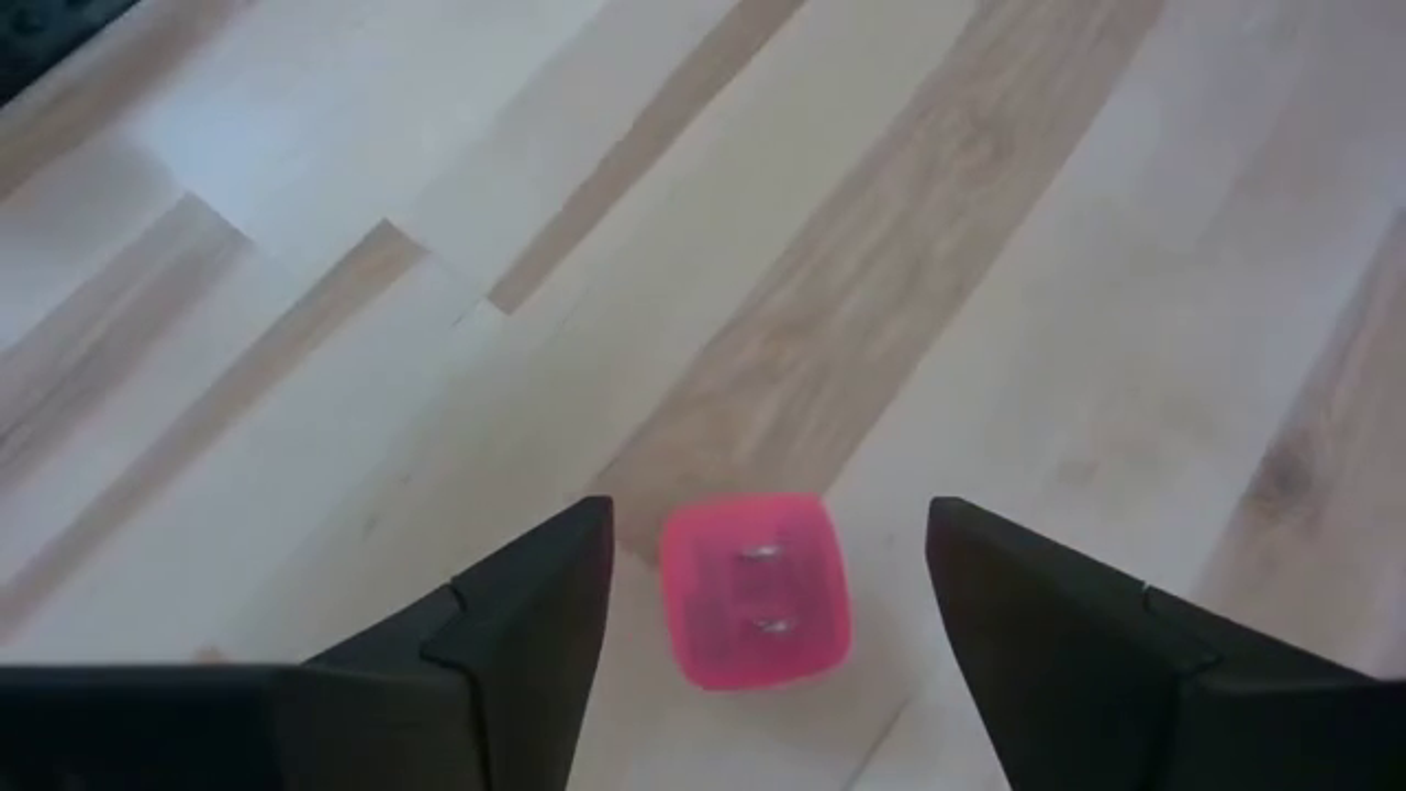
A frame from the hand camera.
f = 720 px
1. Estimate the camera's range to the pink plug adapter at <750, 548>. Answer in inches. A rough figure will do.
The pink plug adapter at <750, 548> sits about 5 in away.
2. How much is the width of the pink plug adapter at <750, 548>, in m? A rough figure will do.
Roughly 0.03 m.
